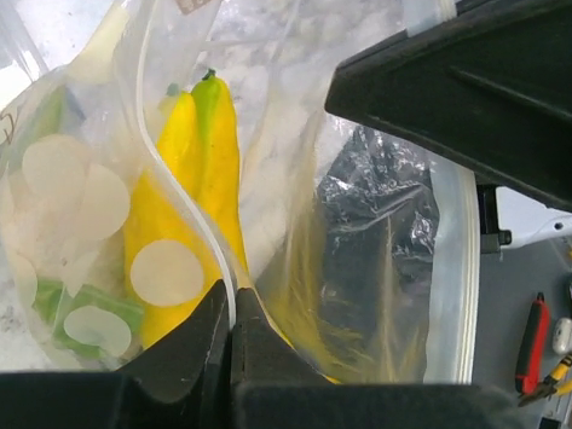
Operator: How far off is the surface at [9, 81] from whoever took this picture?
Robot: About 308 millimetres.
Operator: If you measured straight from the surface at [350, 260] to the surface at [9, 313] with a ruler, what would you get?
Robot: About 299 millimetres.
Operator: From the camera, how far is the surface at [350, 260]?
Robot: About 467 millimetres.
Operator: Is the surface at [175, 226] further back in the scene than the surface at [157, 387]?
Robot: Yes.
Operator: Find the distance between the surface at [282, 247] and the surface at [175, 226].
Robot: About 281 millimetres.
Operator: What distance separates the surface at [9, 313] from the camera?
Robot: About 294 millimetres.
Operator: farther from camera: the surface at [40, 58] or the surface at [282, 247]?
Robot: The surface at [282, 247].
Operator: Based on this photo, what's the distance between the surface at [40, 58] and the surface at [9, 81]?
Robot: About 30 millimetres.
